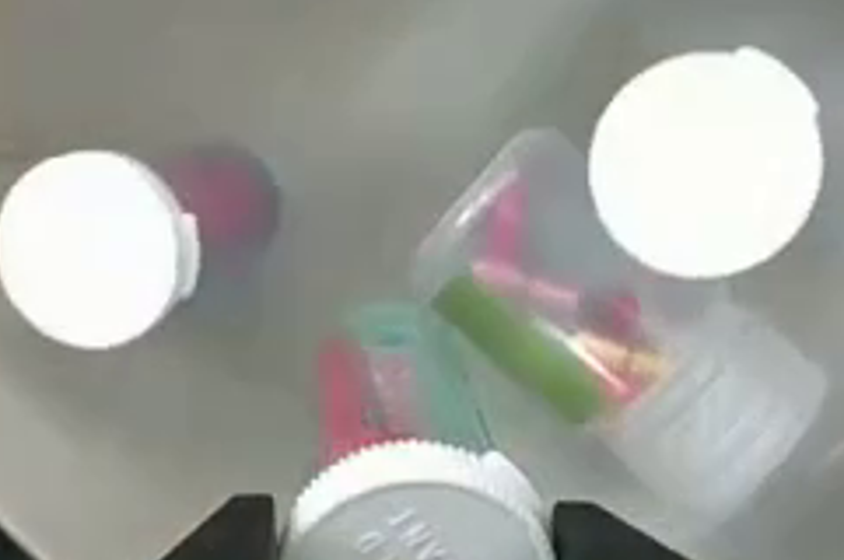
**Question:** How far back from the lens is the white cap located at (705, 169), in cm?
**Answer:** 14.0

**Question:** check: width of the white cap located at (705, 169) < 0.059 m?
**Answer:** yes

